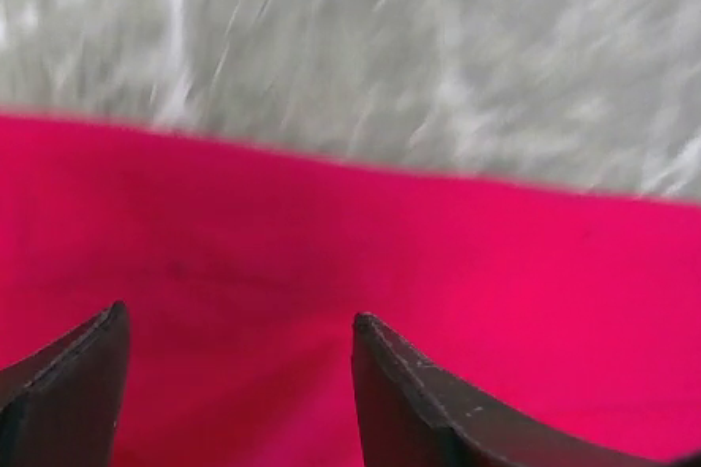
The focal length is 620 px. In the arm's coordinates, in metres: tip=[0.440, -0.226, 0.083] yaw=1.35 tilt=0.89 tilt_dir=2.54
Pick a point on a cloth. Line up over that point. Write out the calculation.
Cloth: pixel (611, 317)
Spot straight below the gripper: (166, 289)
Error right in the image: about 0.212 m
Error up in the image: about -0.022 m
Image right, in the arm's axes = (cos(yaw), sin(yaw)) = (cos(1.35), sin(1.35)) = (0.219, 0.976)
Image up, in the arm's axes = (-sin(yaw), cos(yaw)) = (-0.976, 0.219)
Move = error right * image right + error up * image up = 0.212 * (0.219, 0.976) + (-0.022) * (-0.976, 0.219) = (0.068, 0.202) m
Target = tip + move = (0.440, -0.226) + (0.068, 0.202) = (0.508, -0.024) m
Length of the move = sqrt(0.068^2 + 0.202^2) = 0.213 m
Already lined up (within 0.02 m)? 0.213 >= 0.02, so no
